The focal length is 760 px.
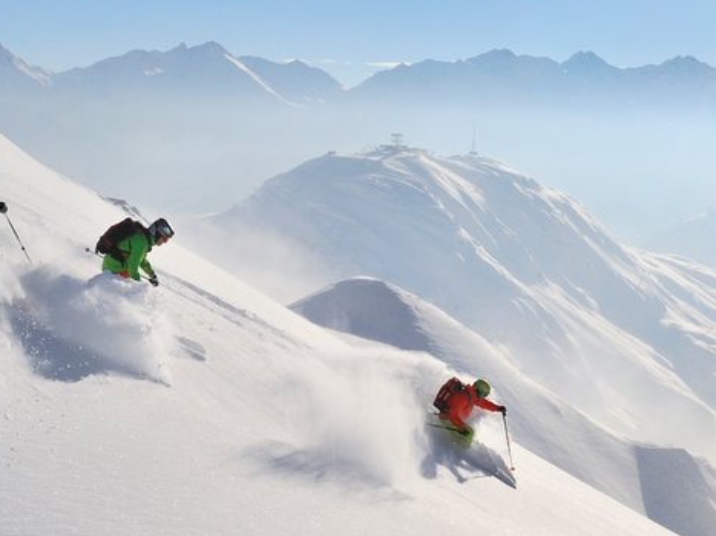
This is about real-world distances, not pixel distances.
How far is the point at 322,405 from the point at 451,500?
95.3 inches

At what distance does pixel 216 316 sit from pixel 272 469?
7.88m

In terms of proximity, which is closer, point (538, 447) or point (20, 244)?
point (20, 244)

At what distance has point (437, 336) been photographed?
202 ft

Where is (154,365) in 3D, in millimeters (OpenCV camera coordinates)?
(-2815, 1327, 10495)

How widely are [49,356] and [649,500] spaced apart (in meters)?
51.9

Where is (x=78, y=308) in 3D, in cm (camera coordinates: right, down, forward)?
(-392, 56, 1059)

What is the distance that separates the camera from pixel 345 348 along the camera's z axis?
813 inches

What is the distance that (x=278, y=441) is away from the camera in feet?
33.1

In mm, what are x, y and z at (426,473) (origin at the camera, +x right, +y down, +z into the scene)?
(995, 3015, 11590)

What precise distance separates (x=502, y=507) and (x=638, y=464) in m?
49.6

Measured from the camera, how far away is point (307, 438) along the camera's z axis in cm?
1063

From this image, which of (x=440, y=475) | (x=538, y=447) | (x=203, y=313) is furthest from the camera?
(x=538, y=447)

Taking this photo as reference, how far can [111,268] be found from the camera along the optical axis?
12.6 m

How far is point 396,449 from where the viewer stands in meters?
11.3

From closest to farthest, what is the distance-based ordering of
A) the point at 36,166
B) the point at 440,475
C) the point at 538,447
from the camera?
the point at 440,475
the point at 36,166
the point at 538,447

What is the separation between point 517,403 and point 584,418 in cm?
985

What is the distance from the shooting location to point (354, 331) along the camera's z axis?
61066 mm

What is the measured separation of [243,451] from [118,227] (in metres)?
5.10

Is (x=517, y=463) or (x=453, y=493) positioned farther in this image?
(x=517, y=463)

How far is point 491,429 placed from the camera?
68.8 ft

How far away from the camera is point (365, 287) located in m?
67.6
